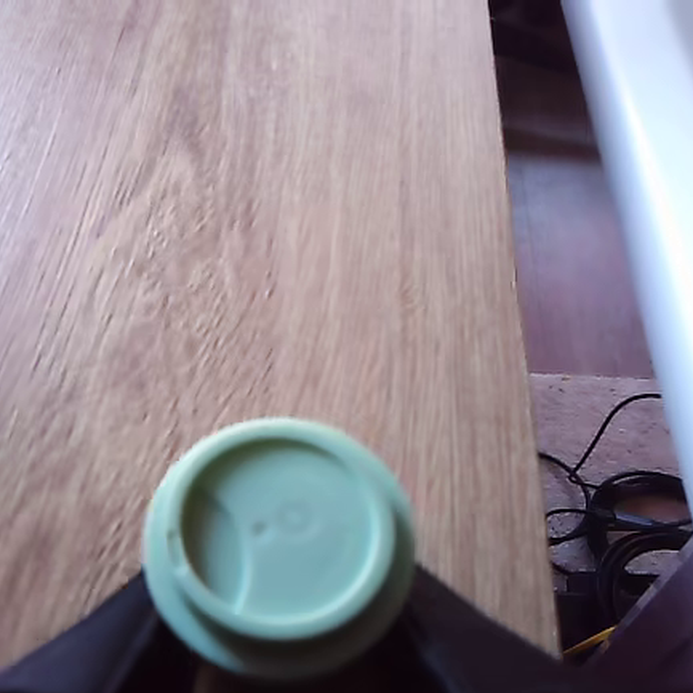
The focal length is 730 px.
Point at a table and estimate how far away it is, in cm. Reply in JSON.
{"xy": [50, 319], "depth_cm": 16.9}
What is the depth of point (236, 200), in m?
0.187
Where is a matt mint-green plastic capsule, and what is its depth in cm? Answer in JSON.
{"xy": [279, 544], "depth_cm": 8.7}
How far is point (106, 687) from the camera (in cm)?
8.1
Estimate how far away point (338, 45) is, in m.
0.222
